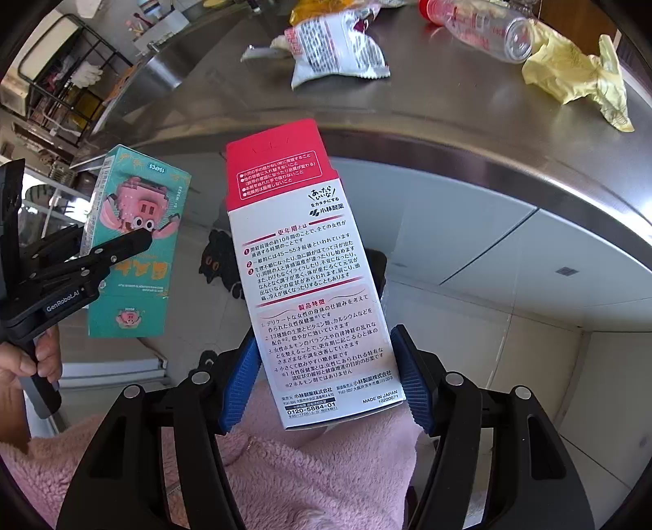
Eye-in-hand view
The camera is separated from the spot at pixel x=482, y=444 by 0.698 m.
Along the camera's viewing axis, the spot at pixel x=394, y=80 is 0.159 m out.
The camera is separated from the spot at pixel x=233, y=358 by 0.087 m.
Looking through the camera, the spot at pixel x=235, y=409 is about 0.071 m away.
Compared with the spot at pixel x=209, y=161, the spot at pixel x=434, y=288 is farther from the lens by 0.533 m.
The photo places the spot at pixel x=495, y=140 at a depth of 0.130 m.
